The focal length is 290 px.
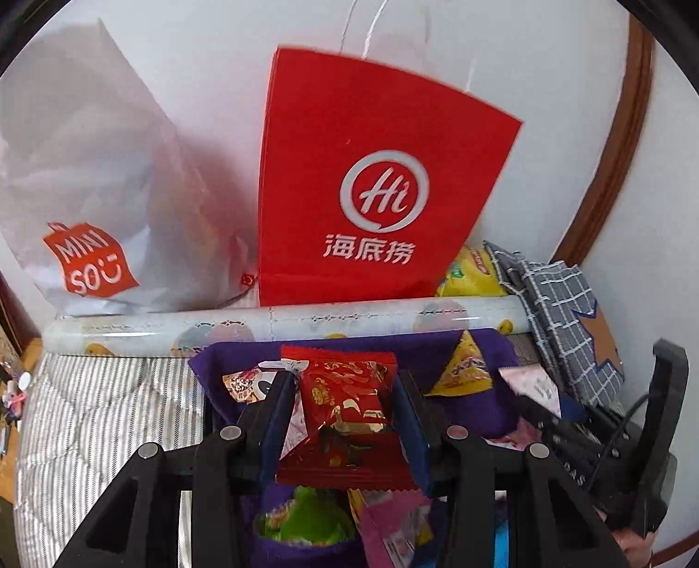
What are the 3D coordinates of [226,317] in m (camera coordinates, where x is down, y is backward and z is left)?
(0.030, -0.242, 0.112)

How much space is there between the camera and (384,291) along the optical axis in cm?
33.2

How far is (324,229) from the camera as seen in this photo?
26.7 cm

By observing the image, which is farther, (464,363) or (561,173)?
(561,173)

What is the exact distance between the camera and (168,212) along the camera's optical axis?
0.191m

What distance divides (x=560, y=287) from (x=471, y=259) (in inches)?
8.34

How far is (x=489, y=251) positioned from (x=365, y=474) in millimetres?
452

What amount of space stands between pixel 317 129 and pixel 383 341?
0.204 metres

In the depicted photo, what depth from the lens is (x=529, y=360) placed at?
1.150ft

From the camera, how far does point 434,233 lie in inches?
11.46

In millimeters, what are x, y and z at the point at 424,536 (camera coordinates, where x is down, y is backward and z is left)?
(168, -130, -52)

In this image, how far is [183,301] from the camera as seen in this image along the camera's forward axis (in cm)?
24.2

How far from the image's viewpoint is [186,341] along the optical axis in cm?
22.0

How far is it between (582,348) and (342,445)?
47.4 centimetres

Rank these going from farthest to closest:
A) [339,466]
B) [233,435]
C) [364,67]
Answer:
[364,67]
[339,466]
[233,435]

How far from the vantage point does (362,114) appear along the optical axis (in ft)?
0.648

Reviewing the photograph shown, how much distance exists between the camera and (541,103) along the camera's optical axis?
32.2 cm

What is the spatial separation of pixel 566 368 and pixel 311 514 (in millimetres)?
358

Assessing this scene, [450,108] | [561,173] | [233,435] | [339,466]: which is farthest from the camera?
[561,173]

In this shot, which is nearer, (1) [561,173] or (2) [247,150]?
(2) [247,150]

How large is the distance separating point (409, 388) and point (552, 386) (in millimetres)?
206

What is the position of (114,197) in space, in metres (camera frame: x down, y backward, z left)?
(-0.066, -0.146, 0.167)

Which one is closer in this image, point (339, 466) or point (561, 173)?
point (339, 466)
